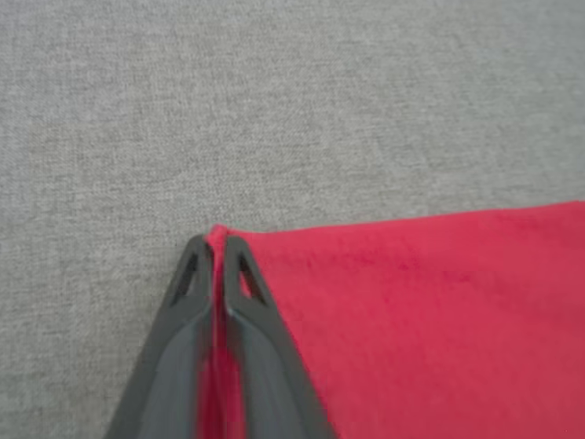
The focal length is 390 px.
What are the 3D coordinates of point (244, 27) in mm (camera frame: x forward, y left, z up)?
(143, 18, 72)

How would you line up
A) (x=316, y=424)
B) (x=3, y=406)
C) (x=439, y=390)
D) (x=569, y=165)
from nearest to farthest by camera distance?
(x=316, y=424)
(x=3, y=406)
(x=439, y=390)
(x=569, y=165)

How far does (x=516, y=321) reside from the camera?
0.117 meters

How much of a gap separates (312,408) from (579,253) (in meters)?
0.112

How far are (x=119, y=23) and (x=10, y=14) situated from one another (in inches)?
1.53

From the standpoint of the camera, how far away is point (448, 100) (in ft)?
0.495

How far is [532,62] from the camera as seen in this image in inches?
6.75

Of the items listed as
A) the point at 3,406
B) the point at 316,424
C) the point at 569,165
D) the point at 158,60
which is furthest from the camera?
the point at 569,165

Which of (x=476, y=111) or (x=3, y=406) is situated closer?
(x=3, y=406)

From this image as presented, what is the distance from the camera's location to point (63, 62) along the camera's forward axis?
0.117 metres

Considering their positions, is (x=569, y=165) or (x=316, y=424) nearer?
(x=316, y=424)

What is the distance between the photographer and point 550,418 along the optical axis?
107 mm

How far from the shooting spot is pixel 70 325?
89mm

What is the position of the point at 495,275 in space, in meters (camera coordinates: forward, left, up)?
(0.121, -0.058, -0.016)

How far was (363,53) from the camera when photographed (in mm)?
151

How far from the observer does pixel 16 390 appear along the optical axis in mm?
81

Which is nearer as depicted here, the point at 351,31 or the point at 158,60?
the point at 158,60

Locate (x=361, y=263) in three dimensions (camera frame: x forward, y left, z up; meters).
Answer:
(0.114, -0.019, -0.012)

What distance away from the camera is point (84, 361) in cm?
8.7

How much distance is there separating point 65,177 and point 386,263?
0.315 ft

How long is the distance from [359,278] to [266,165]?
44 mm

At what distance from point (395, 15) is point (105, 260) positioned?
0.148 m

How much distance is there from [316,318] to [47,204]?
0.081 m
